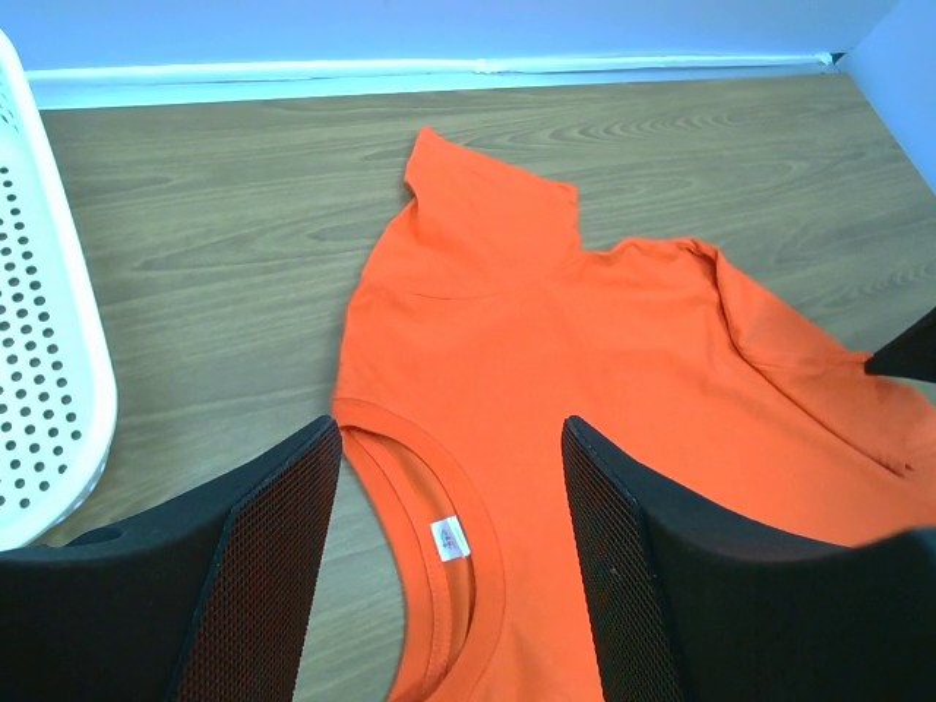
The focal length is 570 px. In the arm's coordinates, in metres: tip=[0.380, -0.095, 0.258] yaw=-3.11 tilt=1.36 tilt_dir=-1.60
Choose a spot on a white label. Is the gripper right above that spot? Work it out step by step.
White label: pixel (446, 530)
Spot straight below the gripper: (364, 551)
Gap right in the image ≈ 0.051 m
Gap up in the image ≈ 0.013 m
Image right, in the arm's axes = (cos(yaw), sin(yaw)) = (cos(-3.11), sin(-3.11)) = (-1.000, -0.032)
Image up, in the arm's axes = (-sin(yaw), cos(yaw)) = (0.032, -1.000)
Move = gap right × image right + gap up × image up = 0.051 × (-1.000, -0.032) + 0.013 × (0.032, -1.000) = (-0.051, -0.015) m
New position = tip + move = (0.380, -0.095) + (-0.051, -0.015) = (0.329, -0.110) m
Length of the move = √((-0.051)² + (-0.015)²) = 0.053 m
Lined up (within 0.02 m)? 0.053 ≥ 0.02, so no
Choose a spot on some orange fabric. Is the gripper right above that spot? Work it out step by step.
Orange fabric: pixel (492, 329)
Spot straight below the gripper: (364, 551)
Gap right in the image ≈ 0.086 m
Gap up in the image ≈ 0.169 m
Image right, in the arm's axes = (cos(yaw), sin(yaw)) = (cos(-3.11), sin(-3.11)) = (-1.000, -0.032)
Image up, in the arm's axes = (-sin(yaw), cos(yaw)) = (0.032, -1.000)
Move = gap right × image right + gap up × image up = 0.086 × (-1.000, -0.032) + 0.169 × (0.032, -1.000) = (-0.081, -0.172) m
New position = tip + move = (0.380, -0.095) + (-0.081, -0.172) = (0.299, -0.267) m
Length of the move = √((-0.081)² + (-0.172)²) = 0.190 m
Lined up (within 0.02 m)? 0.190 ≥ 0.02, so no
